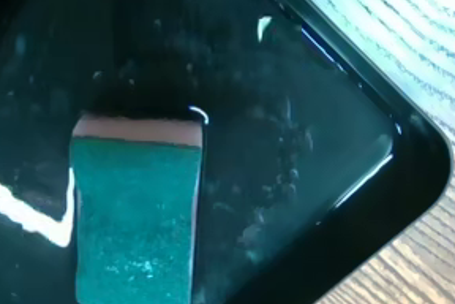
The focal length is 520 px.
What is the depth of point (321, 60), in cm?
22.2
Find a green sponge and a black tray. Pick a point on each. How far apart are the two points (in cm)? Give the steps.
Green sponge: at (135, 155), depth ≈ 21.2 cm
Black tray: at (131, 18), depth ≈ 21.3 cm
Difference in the image plane ≈ 5.7 cm
Depth difference = 21.3 − 21.2 = 0.1 cm
Total distance = √(difference in the image plane² + depth difference²) = √(5.7² + 0.1²) = 5.7 cm
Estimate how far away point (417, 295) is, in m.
0.28
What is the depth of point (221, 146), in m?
0.24
